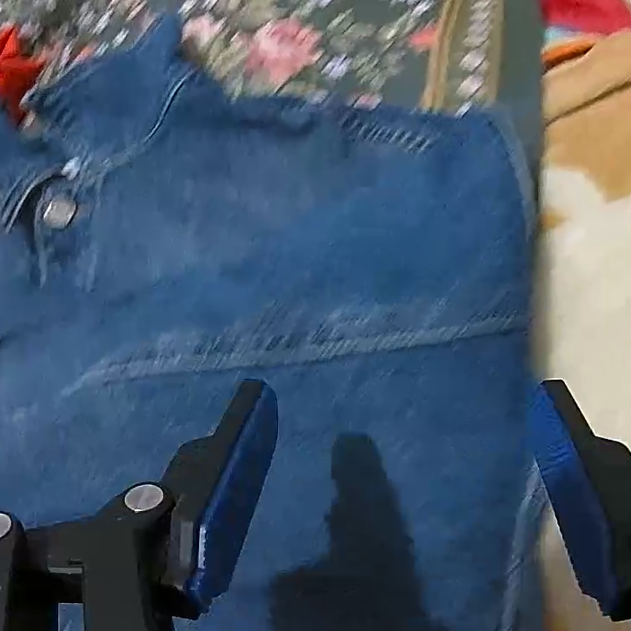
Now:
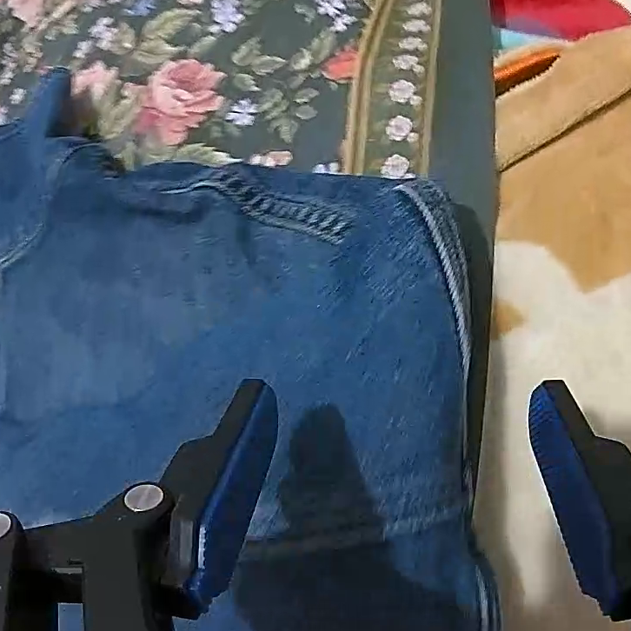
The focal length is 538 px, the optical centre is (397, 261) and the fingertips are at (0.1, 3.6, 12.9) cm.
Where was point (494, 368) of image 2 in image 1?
[541, 251]
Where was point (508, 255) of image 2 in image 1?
[552, 177]
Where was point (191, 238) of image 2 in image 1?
[298, 149]
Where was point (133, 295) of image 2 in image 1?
[240, 192]
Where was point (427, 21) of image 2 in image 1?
[491, 12]
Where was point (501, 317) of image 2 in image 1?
[547, 218]
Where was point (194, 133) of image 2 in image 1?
[296, 77]
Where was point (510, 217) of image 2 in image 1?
[555, 152]
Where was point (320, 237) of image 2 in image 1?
[411, 152]
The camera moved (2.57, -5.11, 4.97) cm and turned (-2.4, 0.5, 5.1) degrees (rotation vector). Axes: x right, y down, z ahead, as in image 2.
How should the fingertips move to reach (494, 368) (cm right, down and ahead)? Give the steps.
Match in image 1: (541, 251)
Lens distortion: small
Without the rotation = (541, 251) rotated by (2.4, -0.5, -5.1) degrees = (534, 216)
Disparity in y = 216 - 368 = -152 px
Pixels from centre = 216 - 261 = -45 px
Depth = (focal length * move down - pixels from centre * move ahead) / disparity = (538 * (-5.11) - (-45) * 4.97) / (-152) = (-2749.18 - (-223.65)) / (-152) = -2525.53 / (-152) = 16.6 cm
Right of the camera = (x - centre x) * depth / focal length = (494 - 397) * 16.6 / 538 = 3.0 cm
Down from the camera = (y - centre y) * depth / focal length = (368 - 261) * 16.6 / 538 = 3.3 cm
From the fingertips = (right, down, depth) - fingertips = (3.0, 3.3, 16.6) - (0.1, 3.6, 12.9) = (2.9, -0.3, 3.7) cm
Between the fingers? no
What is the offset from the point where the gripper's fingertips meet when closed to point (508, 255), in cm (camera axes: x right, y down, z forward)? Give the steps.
Match in image 1: (552, 177)
Lens distortion: small
Without the rotation = (552, 177) rotated by (2.4, -0.5, -5.1) degrees = (539, 141)
Disparity in y = 141 - 255 = -114 px
Pixels from centre = 141 - 261 = -120 px
Depth = (focal length * move down - pixels from centre * move ahead) / disparity = (538 * (-5.11) - (-120) * 4.97) / (-114) = (-2749.18 - (-596.4)) / (-114) = -2152.78 / (-114) = 18.9 cm
Right of the camera = (x - centre x) * depth / focal length = (508 - 397) * 18.9 / 538 = 3.9 cm
Down from the camera = (y - centre y) * depth / focal length = (255 - 261) * 18.9 / 538 = -0.2 cm
From the fingertips = (right, down, depth) - fingertips = (3.9, -0.2, 18.9) - (0.1, 3.6, 12.9) = (3.8, -3.8, 6.0) cm
Between the fingers? no
